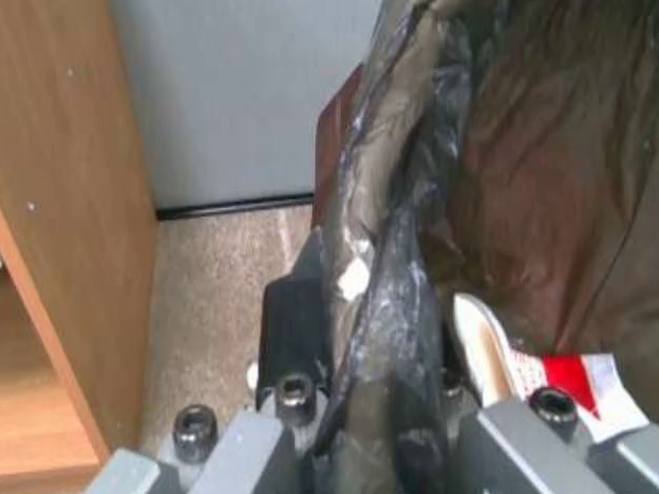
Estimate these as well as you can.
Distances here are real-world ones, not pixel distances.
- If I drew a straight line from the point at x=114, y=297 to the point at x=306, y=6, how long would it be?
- About 0.316 metres, straight-line.
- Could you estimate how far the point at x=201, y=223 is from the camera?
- Around 0.735 metres.
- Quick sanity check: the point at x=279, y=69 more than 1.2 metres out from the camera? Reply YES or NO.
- NO.
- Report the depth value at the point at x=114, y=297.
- Depth: 0.523 metres.
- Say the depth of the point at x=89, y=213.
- It's about 0.464 metres away.
